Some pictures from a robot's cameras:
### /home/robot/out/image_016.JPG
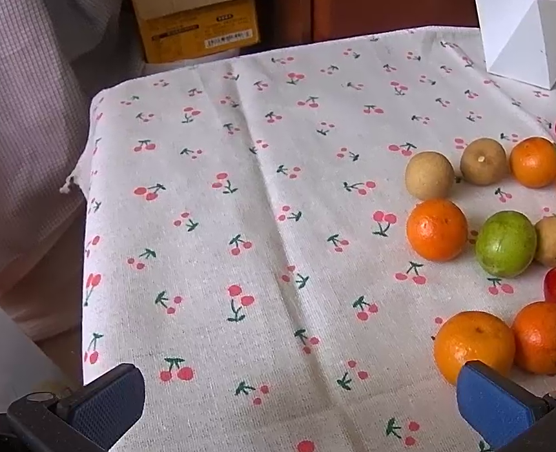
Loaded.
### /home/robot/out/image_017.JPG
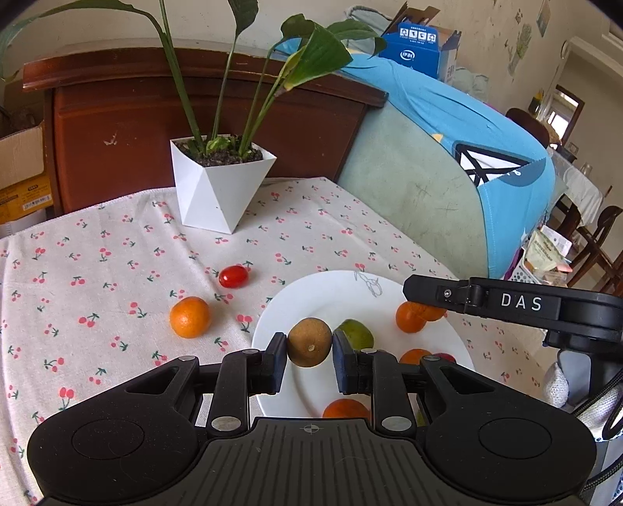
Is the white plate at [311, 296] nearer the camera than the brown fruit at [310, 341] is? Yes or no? no
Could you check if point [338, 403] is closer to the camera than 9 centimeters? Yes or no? no
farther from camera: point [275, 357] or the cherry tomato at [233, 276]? the cherry tomato at [233, 276]
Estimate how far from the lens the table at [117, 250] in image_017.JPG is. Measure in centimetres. 23.3 centimeters
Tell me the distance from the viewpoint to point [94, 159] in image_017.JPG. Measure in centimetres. 22.0 centimeters
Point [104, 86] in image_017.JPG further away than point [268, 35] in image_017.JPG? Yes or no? no
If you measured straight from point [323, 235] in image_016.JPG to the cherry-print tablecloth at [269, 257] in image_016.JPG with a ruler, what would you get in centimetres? 3.0 centimeters
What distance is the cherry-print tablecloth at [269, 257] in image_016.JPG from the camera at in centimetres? 23.0 centimeters
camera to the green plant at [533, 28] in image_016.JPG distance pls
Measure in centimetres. 30.4 centimeters
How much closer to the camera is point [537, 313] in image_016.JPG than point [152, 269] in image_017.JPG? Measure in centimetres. 5.6 centimeters
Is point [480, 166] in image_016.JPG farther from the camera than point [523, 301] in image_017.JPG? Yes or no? yes
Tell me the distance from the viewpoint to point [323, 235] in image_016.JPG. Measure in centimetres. 24.0 centimeters
